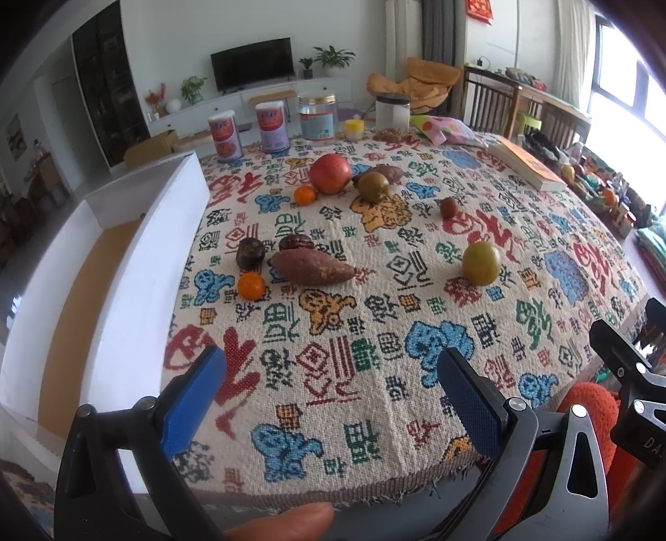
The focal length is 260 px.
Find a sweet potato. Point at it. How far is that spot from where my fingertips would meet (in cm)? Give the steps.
Where the fingertips would meet: pixel (329, 342), depth ≈ 13.1 cm
Sweet potato: pixel (312, 269), depth ≈ 27.1 cm
Ahead = object depth − fingertip depth = 27.1 − 13.1 = 14.0 cm
Right of the fingertips ≈ -1.8 cm
Down from the fingertips ≈ -4.2 cm
Distance = √(ahead² + right² + down²) = √(14.0² + (-1.8)² + (-4.2)²) = 14.7 cm
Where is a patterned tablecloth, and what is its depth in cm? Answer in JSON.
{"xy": [375, 333], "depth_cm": 25.0}
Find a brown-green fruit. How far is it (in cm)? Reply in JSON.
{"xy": [374, 187], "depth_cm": 36.2}
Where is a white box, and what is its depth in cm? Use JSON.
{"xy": [125, 258], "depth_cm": 20.3}
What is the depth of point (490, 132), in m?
1.665
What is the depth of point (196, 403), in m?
0.078
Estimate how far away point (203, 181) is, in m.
0.409
